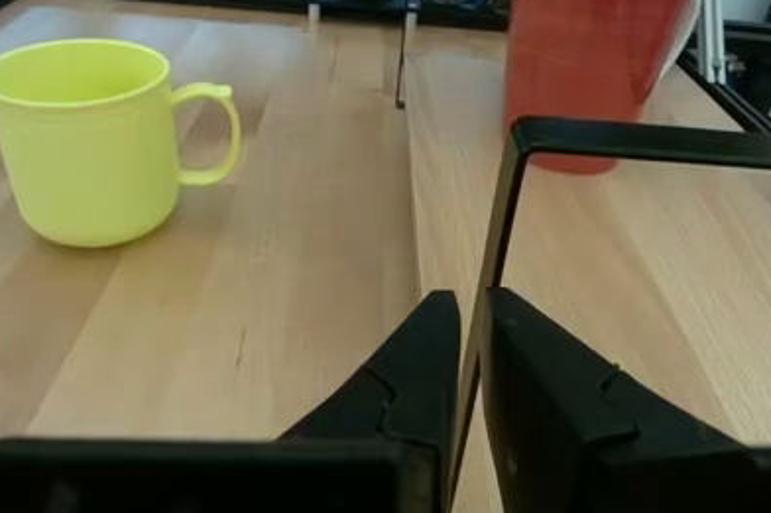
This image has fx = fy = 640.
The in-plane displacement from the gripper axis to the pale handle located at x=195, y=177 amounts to 5.7 inches left and 2.5 inches down.
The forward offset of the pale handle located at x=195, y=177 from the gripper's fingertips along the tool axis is 11.0 inches.
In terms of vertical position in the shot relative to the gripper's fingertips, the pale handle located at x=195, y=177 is further up.
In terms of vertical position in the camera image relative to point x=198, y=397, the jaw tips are further up.
